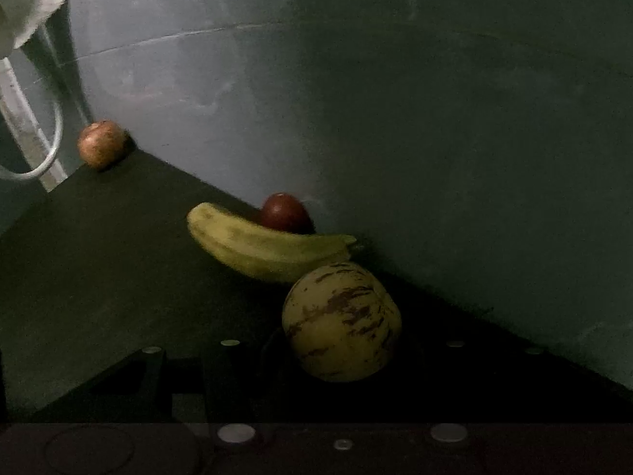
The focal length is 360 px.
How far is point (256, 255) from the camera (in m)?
0.204
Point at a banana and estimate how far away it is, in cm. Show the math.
Pixel: (260, 252)
Edges: (260, 279), (271, 229)
Apparent size = sqrt((271 - 260)^2 + (279 - 229)^2) = 51 px
Actual size: about 3.0 cm
Distance from the camera = focal length * actual size / apparent size = 360 * 3.0 / 51 = 21.2 cm
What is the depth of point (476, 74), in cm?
11.1
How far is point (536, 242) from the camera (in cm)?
14.1
